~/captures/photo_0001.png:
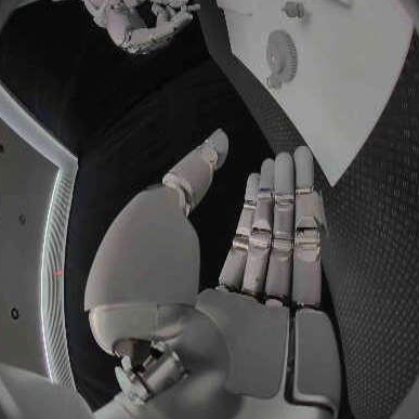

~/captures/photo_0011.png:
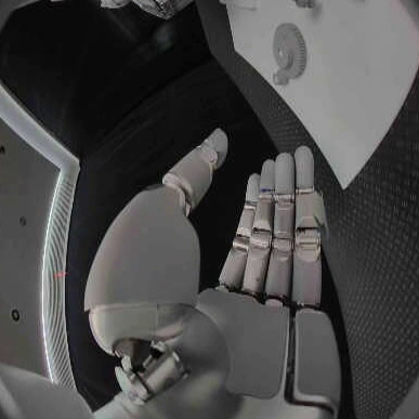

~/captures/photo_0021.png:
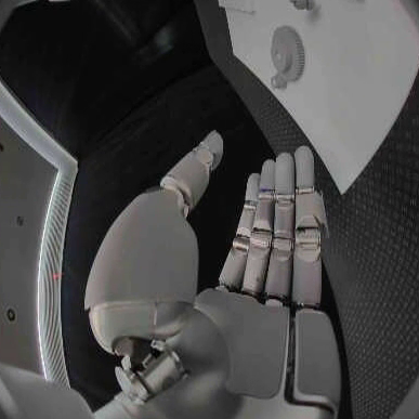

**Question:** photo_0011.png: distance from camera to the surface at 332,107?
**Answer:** About 0.116 m.

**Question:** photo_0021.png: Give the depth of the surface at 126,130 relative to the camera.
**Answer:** That's 1.353 m.

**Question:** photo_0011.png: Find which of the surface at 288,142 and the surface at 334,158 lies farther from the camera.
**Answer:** I'd go with the surface at 288,142.

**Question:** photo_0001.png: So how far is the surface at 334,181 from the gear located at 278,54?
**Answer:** Around 0.153 m.

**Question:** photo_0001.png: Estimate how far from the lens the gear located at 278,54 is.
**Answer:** It's 0.140 m away.

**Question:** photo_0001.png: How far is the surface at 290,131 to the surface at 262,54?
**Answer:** roughly 0.124 m

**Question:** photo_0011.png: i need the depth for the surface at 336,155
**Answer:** 0.142 m or so.

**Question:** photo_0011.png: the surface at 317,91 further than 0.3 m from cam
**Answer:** No.

